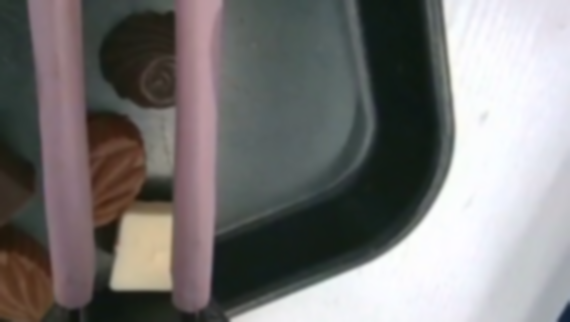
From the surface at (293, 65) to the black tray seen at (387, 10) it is 3 centimeters.
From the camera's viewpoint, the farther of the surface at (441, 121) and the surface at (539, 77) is the surface at (539, 77).
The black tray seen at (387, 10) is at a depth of 23 centimeters.
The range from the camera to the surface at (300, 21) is 23 centimeters.
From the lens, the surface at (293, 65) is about 24 centimeters away.
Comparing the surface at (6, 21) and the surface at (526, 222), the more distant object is the surface at (526, 222).
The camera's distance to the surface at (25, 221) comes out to 22 centimeters.
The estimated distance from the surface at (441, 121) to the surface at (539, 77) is 6 centimeters.
